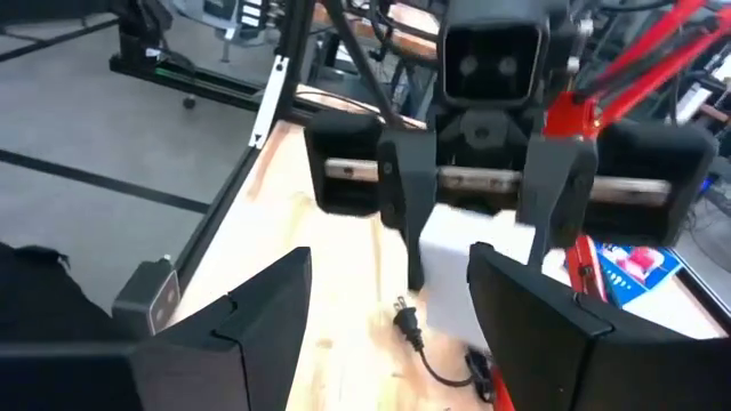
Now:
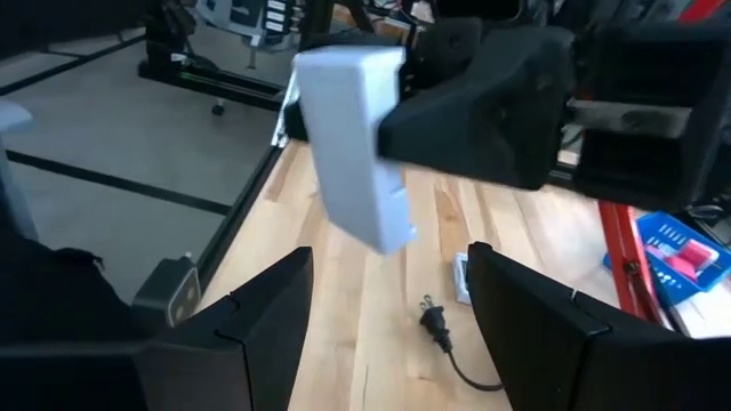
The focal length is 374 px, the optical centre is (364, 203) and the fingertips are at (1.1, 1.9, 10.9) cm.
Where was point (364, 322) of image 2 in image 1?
[340, 322]
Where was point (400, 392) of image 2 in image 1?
[374, 389]
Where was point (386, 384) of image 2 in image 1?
[361, 382]
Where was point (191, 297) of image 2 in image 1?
[171, 299]
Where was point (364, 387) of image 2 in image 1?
[340, 385]
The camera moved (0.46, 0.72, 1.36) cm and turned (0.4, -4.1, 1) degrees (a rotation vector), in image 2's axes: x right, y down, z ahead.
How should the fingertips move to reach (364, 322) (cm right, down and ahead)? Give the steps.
In image 1: (340, 322)
Lens distortion: small
Without the rotation = (340, 322) rotated by (-0.4, 4.1, -1) degrees = (369, 325)
Disparity in x = 369 − 364 = 5 px, too small to triangulate
Depth by eye ≈ 34.8 cm
Right of the camera = (x − centre x) × depth / focal length = (364 − 364) × 34.8 / 374 = 0.0 cm
Down from the camera = (y − centre y) × depth / focal length = (322 − 203) × 34.8 / 374 = 11.1 cm
Offset = (right, down, depth) − fingertips = (0.0, 11.1, 34.8) − (1.1, 1.9, 10.9) = (-1.1, 9.2, 23.9) cm
Between the fingers? no
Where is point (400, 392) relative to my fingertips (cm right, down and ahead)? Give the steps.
In image 1: (374, 389)
Lens distortion: small
Without the rotation = (374, 389) rotated by (-0.4, 4.1, -1) degrees = (404, 393)
Disparity in x = 404 − 400 = 4 px, too small to triangulate
Depth by eye ≈ 30.2 cm
Right of the camera ≈ 3.0 cm
Down from the camera ≈ 15.4 cm
Offset = (right, down, depth) − fingertips = (3.0, 15.4, 30.2) − (1.1, 1.9, 10.9) = (1.9, 13.5, 19.3) cm
Between the fingers? no
